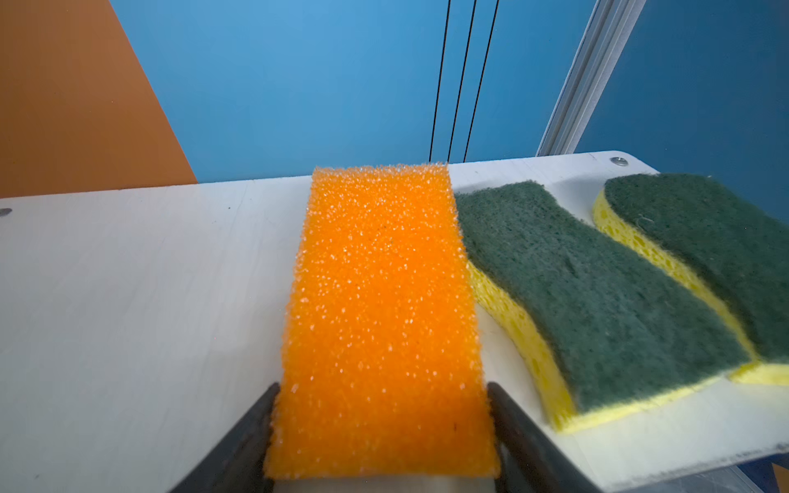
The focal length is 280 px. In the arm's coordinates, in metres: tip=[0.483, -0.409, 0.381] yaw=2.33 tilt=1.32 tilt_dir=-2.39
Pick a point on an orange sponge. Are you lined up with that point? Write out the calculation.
Orange sponge: at (380, 299)
Spot straight below the gripper: (382, 401)
Gap right in the picture ≈ -0.002 m
Gap up in the picture ≈ 0.018 m
Picture right, in the arm's axes = (cos(yaw), sin(yaw)) = (cos(2.33), sin(2.33)) = (-0.688, 0.725)
Picture up, in the arm's axes = (-sin(yaw), cos(yaw)) = (-0.725, -0.688)
Move = gap right · picture right + gap up · picture up = -0.002 · (-0.688, 0.725) + 0.018 · (-0.725, -0.688) = (-0.012, -0.014) m
Goal = tip + move = (0.483, -0.409) + (-0.012, -0.014) = (0.471, -0.423) m
Distance to move = √((-0.012)² + (-0.014)²) = 0.018 m
Lined up (within 0.02 m)? 0.018 < 0.02, so yes
